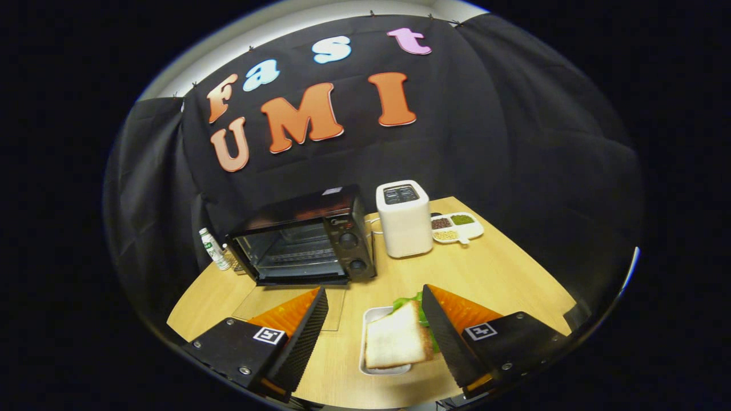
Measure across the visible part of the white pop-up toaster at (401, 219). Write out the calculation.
Actual size ≈ 11.3 cm
Edge pixels: (380, 223), (430, 214)
Size in the image = √((430 − 380)² + (223 − 214)²) = 51 px
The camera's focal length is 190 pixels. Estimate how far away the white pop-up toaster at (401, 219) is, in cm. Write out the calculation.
Depth = focal length × actual size ÷ size in the image = 190 × 11.3 ÷ 51 = 42.1 cm
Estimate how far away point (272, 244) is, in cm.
50.5
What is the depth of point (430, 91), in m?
0.58
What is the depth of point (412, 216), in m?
0.39
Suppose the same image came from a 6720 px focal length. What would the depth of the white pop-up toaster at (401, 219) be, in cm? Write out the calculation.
Depth = focal length × actual size ÷ size in the image = 6720 × 11.3 ÷ 51 = 1488.9 cm
